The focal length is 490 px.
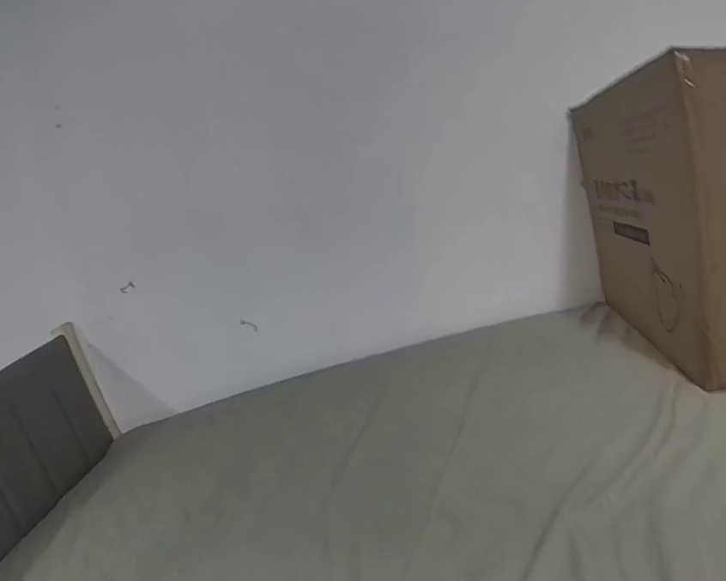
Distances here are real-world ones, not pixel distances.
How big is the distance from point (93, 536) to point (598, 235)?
127.0cm

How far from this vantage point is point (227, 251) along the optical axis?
1.300 m

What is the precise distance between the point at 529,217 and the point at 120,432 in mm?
1384

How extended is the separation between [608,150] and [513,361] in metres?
0.468

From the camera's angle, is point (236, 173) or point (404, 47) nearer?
point (404, 47)

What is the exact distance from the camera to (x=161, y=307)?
1365 millimetres

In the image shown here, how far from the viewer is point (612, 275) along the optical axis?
1.019 m

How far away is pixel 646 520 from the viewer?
14.92 inches

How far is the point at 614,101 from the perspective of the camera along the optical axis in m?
0.775

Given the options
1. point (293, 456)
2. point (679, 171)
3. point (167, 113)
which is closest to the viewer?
point (679, 171)

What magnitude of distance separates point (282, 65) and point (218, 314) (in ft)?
2.156

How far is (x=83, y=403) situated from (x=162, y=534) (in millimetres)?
837

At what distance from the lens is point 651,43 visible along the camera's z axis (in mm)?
998

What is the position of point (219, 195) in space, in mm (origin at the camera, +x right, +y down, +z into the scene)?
(-381, -257, 1275)

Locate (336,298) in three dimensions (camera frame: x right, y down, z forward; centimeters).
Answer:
(-6.8, 1.8, 127.7)

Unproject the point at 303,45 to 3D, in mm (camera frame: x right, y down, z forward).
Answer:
(-180, -611, 1162)

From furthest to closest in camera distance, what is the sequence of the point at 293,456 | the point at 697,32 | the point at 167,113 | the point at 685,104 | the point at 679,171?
the point at 167,113 → the point at 697,32 → the point at 293,456 → the point at 679,171 → the point at 685,104

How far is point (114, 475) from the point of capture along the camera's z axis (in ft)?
3.491

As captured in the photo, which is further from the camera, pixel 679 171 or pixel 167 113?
pixel 167 113

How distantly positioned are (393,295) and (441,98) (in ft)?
1.640

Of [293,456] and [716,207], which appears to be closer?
[716,207]

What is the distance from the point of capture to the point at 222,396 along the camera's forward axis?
4.560 feet

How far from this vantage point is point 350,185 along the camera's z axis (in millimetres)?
1216
